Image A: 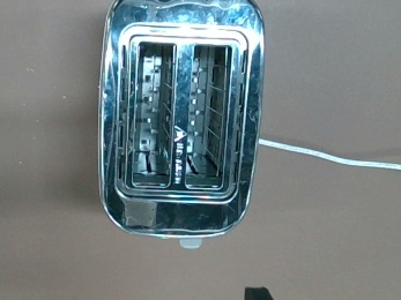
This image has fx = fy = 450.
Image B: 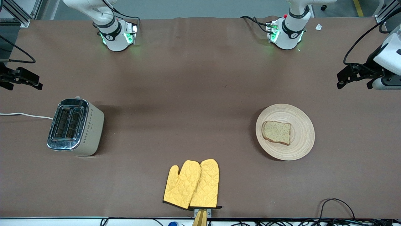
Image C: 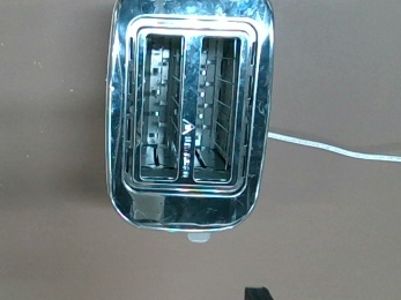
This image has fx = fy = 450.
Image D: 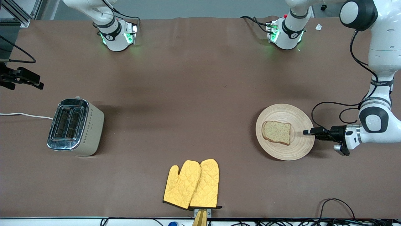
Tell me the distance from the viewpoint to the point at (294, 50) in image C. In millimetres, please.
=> 606 mm.
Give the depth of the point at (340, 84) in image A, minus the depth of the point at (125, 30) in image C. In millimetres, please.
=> 233 mm.
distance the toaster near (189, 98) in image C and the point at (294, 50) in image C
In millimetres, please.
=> 245 mm.
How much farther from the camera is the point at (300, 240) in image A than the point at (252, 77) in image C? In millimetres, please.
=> 246 mm.
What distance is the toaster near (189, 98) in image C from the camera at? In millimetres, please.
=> 418 mm.
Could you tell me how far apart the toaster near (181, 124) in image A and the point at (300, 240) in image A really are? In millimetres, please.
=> 331 mm.
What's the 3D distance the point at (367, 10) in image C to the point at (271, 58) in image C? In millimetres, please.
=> 253 mm.
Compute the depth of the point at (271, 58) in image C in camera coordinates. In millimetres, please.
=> 428 mm.
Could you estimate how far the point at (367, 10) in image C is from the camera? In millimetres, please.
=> 607 mm.
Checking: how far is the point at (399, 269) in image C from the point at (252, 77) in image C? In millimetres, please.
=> 433 mm.
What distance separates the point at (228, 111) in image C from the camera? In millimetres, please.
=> 453 mm.
